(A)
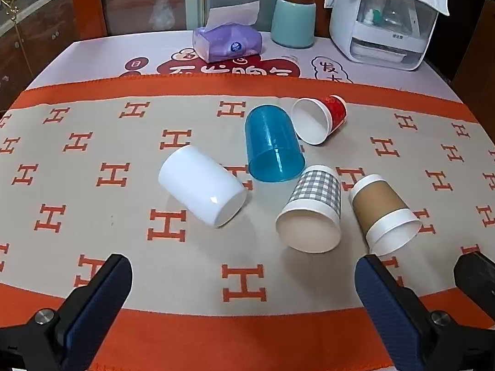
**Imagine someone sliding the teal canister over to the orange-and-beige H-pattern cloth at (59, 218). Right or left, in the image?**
left

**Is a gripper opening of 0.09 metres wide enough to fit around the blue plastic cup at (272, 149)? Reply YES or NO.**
YES

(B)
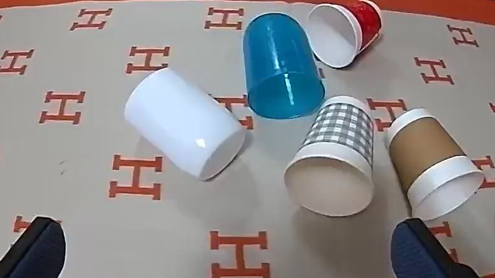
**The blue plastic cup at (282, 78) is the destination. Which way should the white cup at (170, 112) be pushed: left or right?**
right

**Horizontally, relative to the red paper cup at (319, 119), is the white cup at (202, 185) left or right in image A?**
left

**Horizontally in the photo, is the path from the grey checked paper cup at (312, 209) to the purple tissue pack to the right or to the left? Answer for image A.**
left

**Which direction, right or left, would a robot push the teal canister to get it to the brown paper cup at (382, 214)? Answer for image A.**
right

